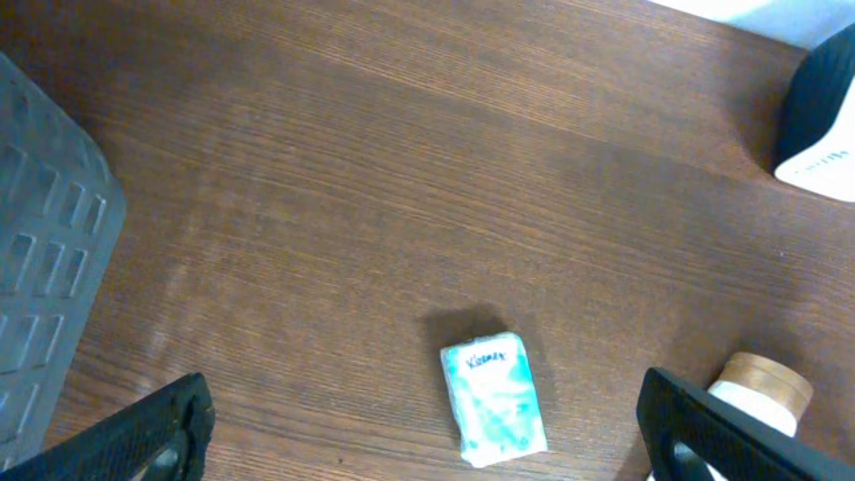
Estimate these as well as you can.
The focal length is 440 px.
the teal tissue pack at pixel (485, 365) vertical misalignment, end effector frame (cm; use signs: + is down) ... 12
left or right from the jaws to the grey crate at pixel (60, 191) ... left
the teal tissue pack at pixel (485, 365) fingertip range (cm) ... 19
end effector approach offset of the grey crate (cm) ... 13
